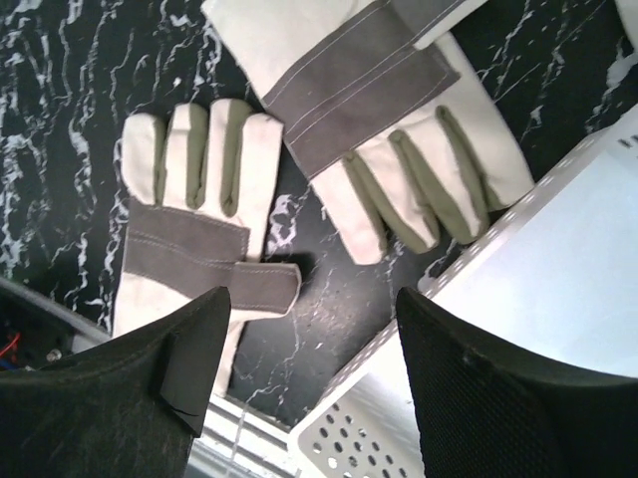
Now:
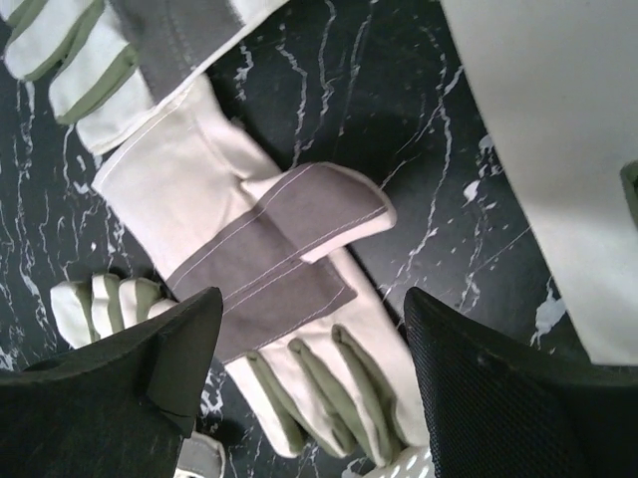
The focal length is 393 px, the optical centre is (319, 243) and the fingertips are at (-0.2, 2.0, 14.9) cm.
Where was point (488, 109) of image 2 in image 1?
out of view
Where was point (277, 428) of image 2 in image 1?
[364, 232]
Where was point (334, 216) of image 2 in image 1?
out of view
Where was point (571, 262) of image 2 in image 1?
out of view
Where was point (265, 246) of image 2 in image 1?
[385, 33]
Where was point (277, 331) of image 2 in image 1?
[379, 124]
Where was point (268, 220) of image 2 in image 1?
[392, 8]
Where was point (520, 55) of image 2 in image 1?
out of view
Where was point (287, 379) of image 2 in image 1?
[383, 174]
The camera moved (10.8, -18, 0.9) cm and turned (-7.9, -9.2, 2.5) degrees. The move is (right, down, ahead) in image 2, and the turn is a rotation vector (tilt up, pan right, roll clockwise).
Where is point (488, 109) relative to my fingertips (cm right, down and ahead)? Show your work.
Match in image 1: out of view, so can't triangulate
Depth by eye ≈ 16.0 cm
Right of the camera = (x - centre x) * depth / focal length = (488 - 319) * 16.0 / 393 = 6.9 cm
Down from the camera = (y - centre y) * depth / focal length = (109 - 243) * 16.0 / 393 = -5.5 cm
From the fingertips = (right, down, depth) - fingertips = (6.9, -5.5, 16.0) - (-0.2, 2.0, 14.9) = (7.1, -7.5, 1.1) cm
Between the fingers? no
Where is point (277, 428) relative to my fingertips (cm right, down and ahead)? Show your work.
Match in image 1: (364, 232)
Lens distortion: small
Without the rotation = (364, 232) rotated by (7.9, 9.2, -2.5) degrees = (429, 172)
Parallax in y = 172 - 428 = -256 px
Pixels from centre = 172 - 243 = -71 px
Depth = (focal length * move down - pixels from centre * move ahead) / parallax = (393 * (-18) - (-71) * 0.9) / (-256) = (-7074 - (-63.9)) / (-256) = -7010.1 / (-256) = 27.4 cm
Right of the camera ≈ -3.0 cm
Down from the camera ≈ 13.1 cm
From the fingertips = (right, down, depth) - fingertips = (-3.0, 13.1, 27.4) - (-0.2, 2.0, 14.9) = (-2.8, 11.1, 12.5) cm
Between the fingers? no
